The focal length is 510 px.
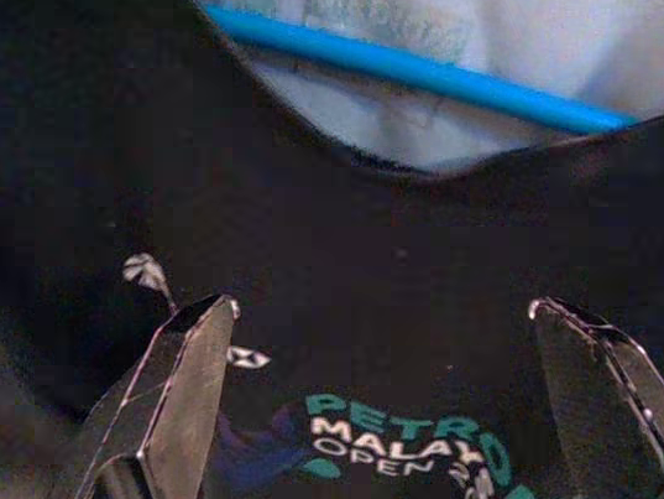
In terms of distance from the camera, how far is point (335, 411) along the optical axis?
0.284m

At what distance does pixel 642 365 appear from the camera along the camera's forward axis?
7.8 cm

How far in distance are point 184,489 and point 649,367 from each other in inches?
3.03

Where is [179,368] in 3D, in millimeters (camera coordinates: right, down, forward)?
(-24, 19, 82)

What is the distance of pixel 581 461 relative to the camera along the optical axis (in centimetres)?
8.7

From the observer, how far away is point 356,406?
28.1 cm

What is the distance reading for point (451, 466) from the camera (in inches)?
11.49

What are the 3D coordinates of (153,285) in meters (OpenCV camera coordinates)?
(-0.083, 0.017, 0.239)

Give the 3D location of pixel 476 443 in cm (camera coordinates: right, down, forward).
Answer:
(8.0, 10.7, 27.4)

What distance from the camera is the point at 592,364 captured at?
3.32 inches

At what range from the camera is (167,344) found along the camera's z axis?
0.283 ft

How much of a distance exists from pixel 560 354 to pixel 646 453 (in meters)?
0.029

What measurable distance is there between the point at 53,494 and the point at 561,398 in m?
0.086

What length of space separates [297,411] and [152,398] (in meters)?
0.227

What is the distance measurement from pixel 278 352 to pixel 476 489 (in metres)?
0.144

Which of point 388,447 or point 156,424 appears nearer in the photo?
point 156,424

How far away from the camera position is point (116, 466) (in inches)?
2.66

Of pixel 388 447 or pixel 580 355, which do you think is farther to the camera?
pixel 388 447

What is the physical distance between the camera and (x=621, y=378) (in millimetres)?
78

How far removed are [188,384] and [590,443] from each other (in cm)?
6.9
